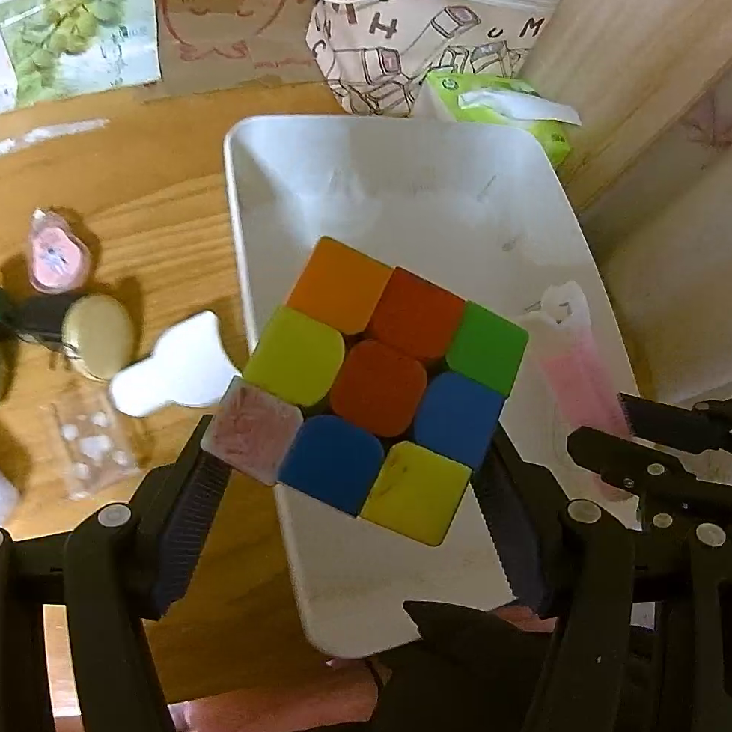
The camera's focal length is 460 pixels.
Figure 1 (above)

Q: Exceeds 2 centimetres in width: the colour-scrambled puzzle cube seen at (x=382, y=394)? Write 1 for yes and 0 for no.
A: 1
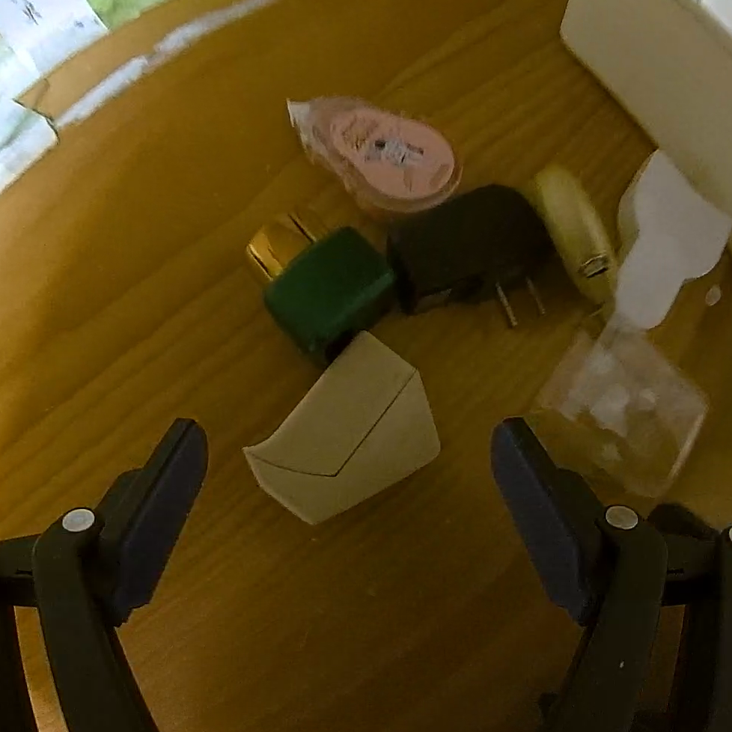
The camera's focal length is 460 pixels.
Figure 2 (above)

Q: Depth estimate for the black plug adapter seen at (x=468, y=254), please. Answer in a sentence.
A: The camera is 15.0 centimetres from the black plug adapter seen at (x=468, y=254).
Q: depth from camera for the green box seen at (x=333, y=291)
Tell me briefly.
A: Close to 13.5 centimetres.
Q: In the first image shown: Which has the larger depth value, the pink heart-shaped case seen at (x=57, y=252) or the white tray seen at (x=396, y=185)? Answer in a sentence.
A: The white tray lies farther out.
